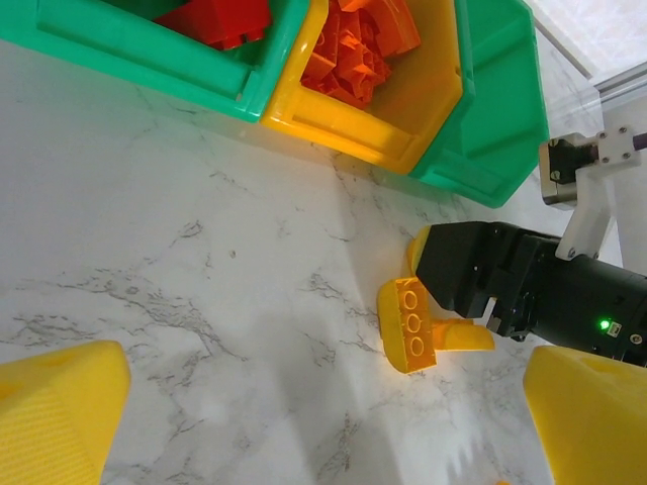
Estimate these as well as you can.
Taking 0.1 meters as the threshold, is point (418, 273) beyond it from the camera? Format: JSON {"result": true}
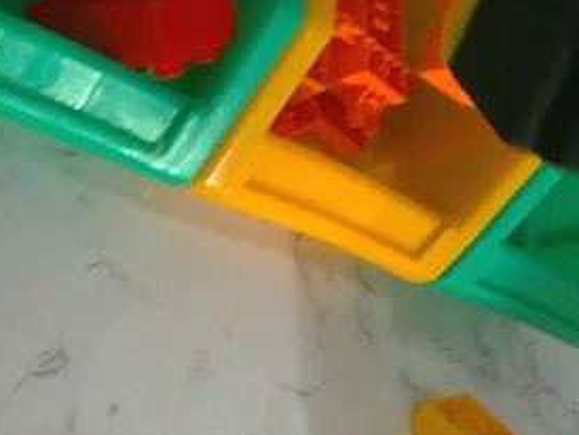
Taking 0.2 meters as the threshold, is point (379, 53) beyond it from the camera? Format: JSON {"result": true}
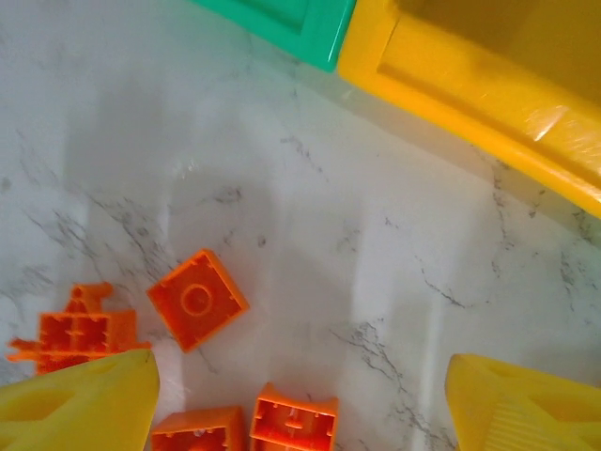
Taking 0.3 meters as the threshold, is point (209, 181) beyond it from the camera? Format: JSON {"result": false}
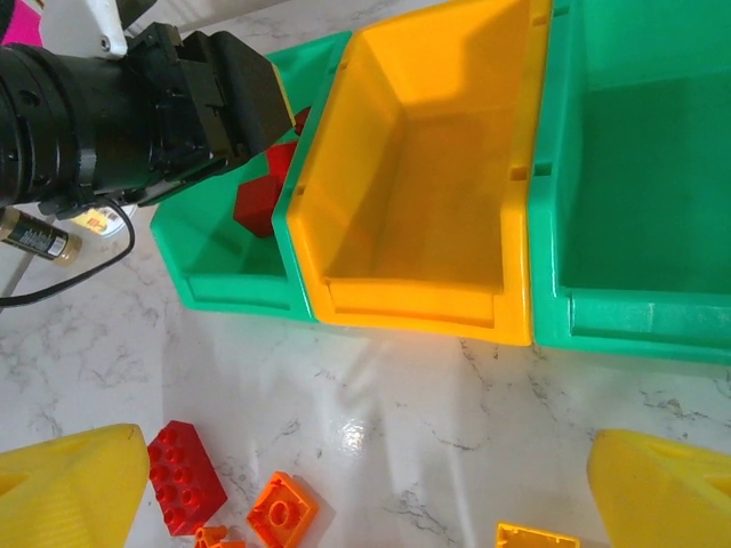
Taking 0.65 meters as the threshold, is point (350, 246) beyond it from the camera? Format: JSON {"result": false}
